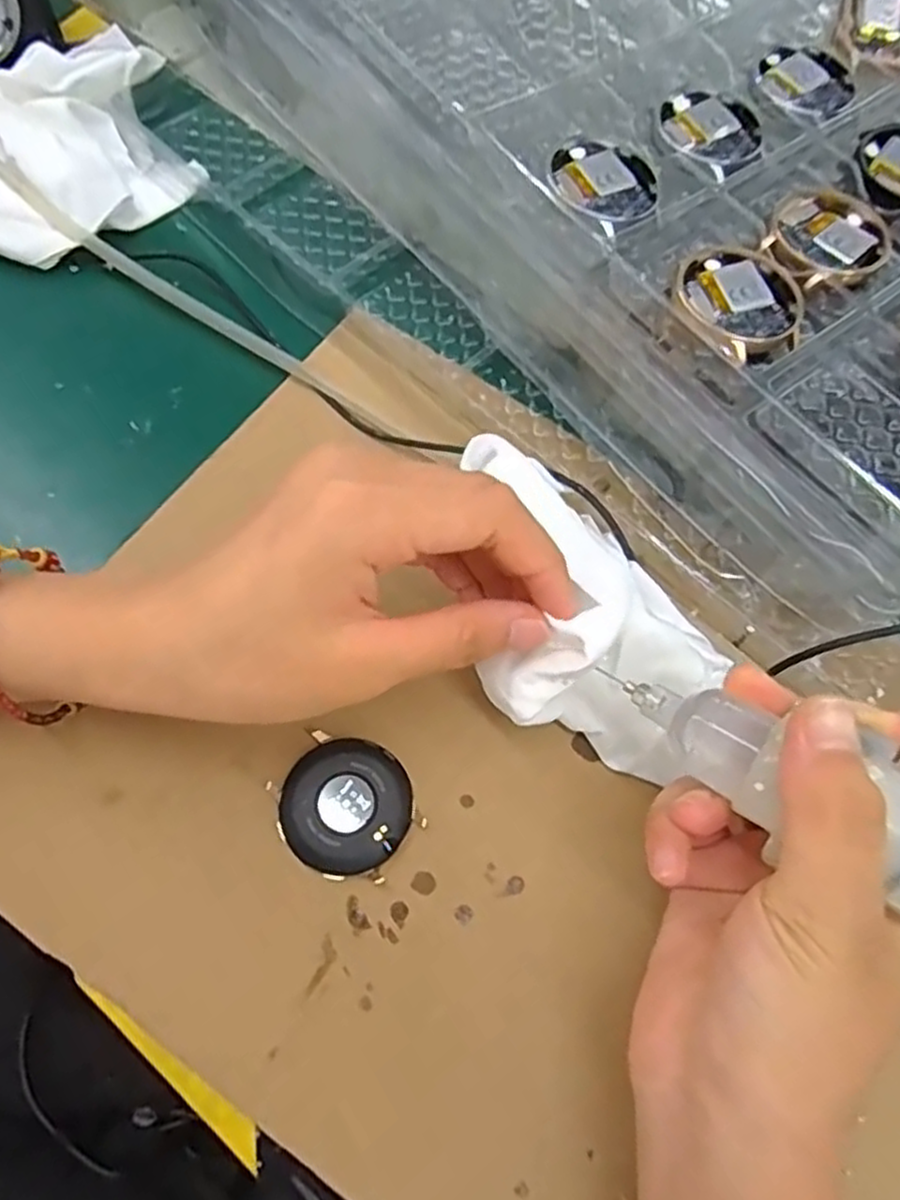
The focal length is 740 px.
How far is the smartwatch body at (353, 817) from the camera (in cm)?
24.6
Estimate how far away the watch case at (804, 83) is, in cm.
31.1
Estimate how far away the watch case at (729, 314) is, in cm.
25.8
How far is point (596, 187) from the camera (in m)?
0.270
